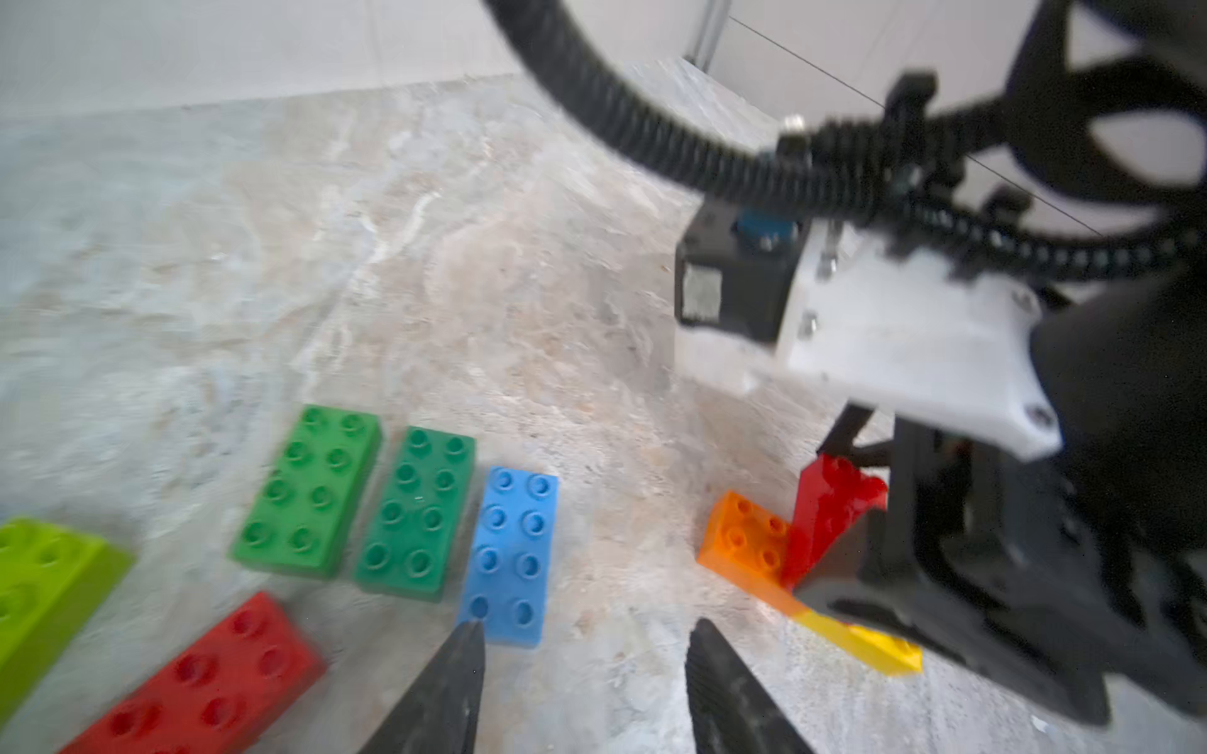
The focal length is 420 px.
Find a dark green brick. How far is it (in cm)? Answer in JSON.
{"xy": [291, 538], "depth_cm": 15.1}
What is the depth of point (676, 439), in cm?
23.2
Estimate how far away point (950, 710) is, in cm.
18.3
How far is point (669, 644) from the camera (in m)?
0.174
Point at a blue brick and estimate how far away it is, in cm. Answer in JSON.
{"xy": [513, 535], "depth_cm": 17.0}
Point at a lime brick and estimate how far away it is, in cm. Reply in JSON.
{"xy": [90, 569], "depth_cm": 14.0}
